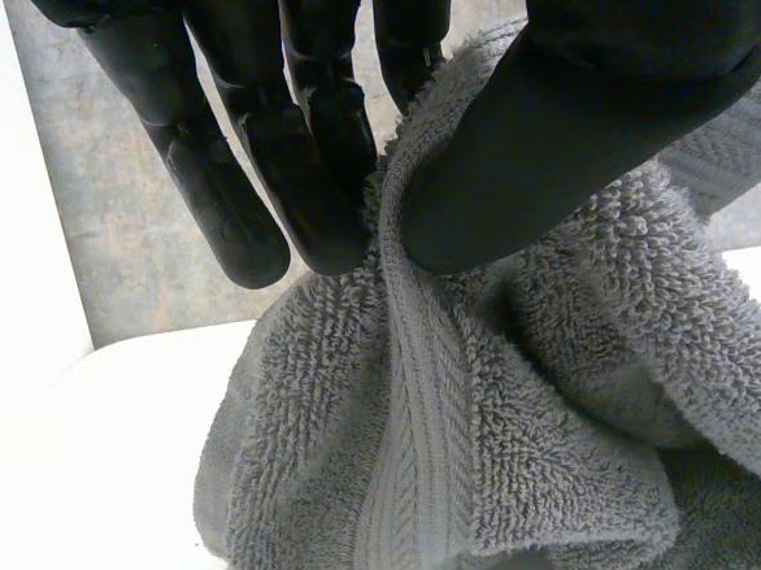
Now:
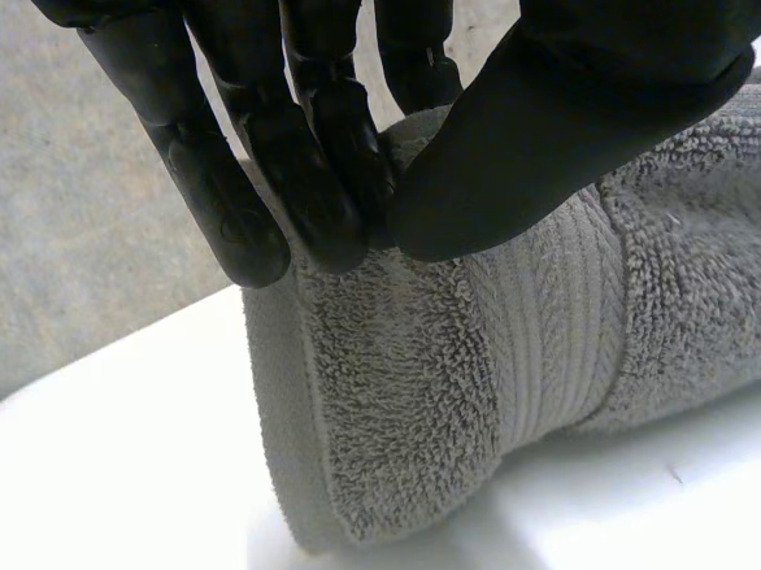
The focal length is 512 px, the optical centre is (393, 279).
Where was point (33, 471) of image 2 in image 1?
[123, 415]
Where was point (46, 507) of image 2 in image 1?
[127, 449]
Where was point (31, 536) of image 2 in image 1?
[112, 470]
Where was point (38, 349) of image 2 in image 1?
[151, 311]
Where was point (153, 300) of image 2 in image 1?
[255, 301]
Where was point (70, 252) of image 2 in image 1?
[205, 240]
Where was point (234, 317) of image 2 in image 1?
hidden
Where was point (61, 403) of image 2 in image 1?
[157, 364]
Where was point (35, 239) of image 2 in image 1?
[183, 222]
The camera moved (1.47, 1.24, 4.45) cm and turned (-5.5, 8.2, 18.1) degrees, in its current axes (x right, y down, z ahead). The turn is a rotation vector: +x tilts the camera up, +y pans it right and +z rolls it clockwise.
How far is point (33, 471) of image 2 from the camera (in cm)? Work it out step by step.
In image 1: (123, 415)
Lens distortion: small
Corrected for the turn = (123, 415) rotated by (5.5, -8.2, -18.1) degrees = (86, 466)
Parallax in x = 86 - 33 = 53 px
Pixels from centre = 86 - 393 = -307 px
Depth = (focal length × move right - pixels from centre × move ahead) / parallax = (512 × 1.47 - (-307) × 4.45) / 53 = (752.64 - (-1366.15)) / 53 = 2118.79 / 53 = 40.0 cm
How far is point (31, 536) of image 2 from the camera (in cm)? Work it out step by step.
In image 1: (112, 470)
Lens distortion: small
Corrected for the turn = (112, 470) rotated by (5.5, -8.2, -18.1) degrees = (95, 522)
Parallax in x = 95 - 31 = 64 px
Pixels from centre = 95 - 393 = -298 px
Depth = (focal length × move right - pixels from centre × move ahead) / parallax = (512 × 1.47 - (-298) × 4.45) / 64 = (752.64 - (-1326.1)) / 64 = 2078.74 / 64 = 32.5 cm
